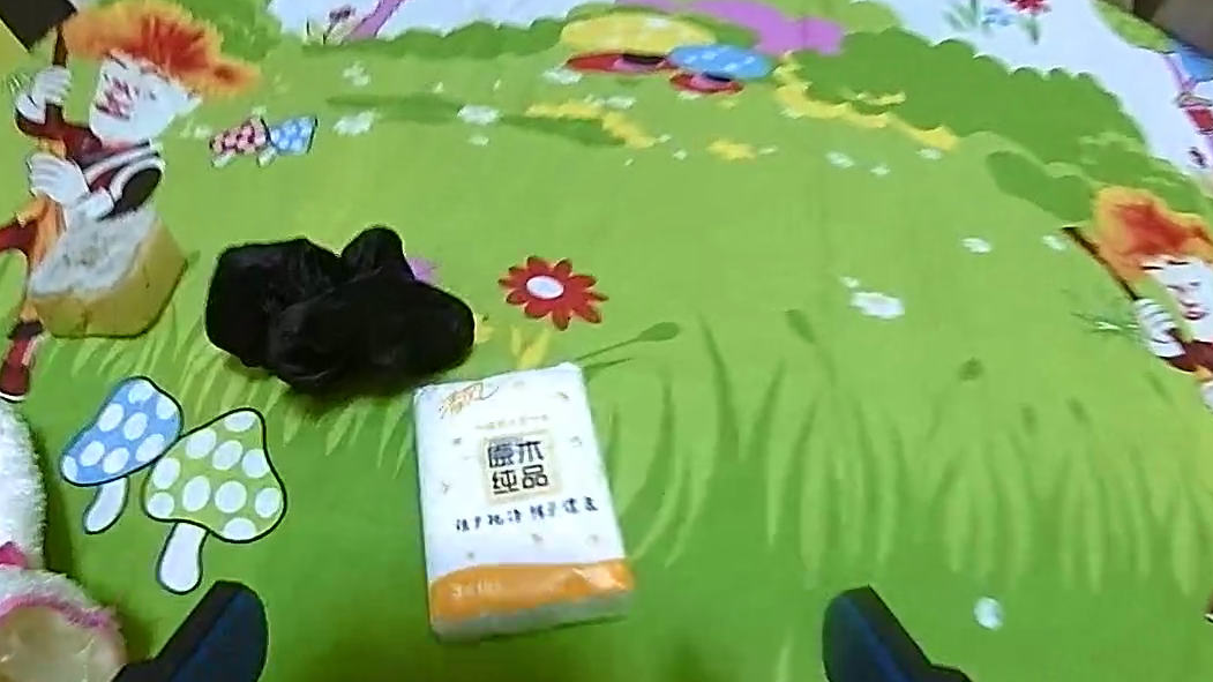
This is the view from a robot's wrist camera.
from the camera's view, the black crumpled sock is, relative to the tissue pack, on the left.
For the black crumpled sock versus the tissue pack in the camera frame, the vertical direction is up.
